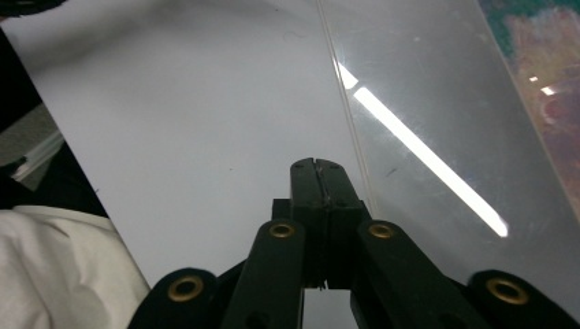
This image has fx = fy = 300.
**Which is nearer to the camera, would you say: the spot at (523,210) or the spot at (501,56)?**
spot at (523,210)

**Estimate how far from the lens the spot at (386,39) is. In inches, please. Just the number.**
7.1

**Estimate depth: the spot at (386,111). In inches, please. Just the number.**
6.2

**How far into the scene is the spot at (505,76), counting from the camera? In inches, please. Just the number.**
5.9

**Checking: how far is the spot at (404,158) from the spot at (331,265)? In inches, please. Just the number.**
3.2

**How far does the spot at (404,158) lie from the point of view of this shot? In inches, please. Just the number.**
5.6

